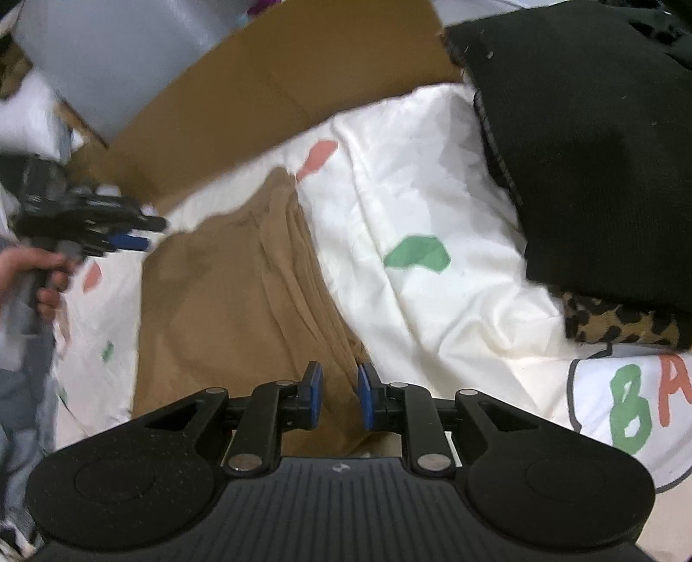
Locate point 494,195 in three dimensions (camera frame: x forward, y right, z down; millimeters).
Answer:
(228, 118, -78)

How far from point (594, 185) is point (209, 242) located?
385 mm

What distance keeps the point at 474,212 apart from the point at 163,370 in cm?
31.7

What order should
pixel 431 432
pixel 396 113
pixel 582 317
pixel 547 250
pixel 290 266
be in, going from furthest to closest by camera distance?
pixel 396 113
pixel 290 266
pixel 547 250
pixel 582 317
pixel 431 432

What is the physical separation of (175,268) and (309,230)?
192 mm

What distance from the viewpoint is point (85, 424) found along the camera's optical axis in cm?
37.5

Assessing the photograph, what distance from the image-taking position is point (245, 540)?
1.43 inches

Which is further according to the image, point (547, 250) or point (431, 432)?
point (547, 250)

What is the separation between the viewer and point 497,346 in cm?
16.6

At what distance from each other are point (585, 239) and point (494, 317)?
0.072 meters

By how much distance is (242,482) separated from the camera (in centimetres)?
5.0

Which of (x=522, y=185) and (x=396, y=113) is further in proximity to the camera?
(x=396, y=113)

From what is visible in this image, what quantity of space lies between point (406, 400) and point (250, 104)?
0.528 metres

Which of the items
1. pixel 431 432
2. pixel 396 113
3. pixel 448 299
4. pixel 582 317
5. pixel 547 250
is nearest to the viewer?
pixel 431 432

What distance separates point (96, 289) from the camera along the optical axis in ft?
1.801

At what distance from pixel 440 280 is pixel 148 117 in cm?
65.0

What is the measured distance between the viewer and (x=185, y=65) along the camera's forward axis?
43.5 cm

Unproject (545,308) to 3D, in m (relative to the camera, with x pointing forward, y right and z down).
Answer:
(0.166, 0.119, 0.009)

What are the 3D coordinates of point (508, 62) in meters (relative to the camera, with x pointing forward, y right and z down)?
(0.139, 0.099, -0.141)

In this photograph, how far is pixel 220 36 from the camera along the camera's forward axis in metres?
0.425

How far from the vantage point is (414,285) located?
212mm

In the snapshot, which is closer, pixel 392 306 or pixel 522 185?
pixel 522 185

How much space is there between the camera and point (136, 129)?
524mm
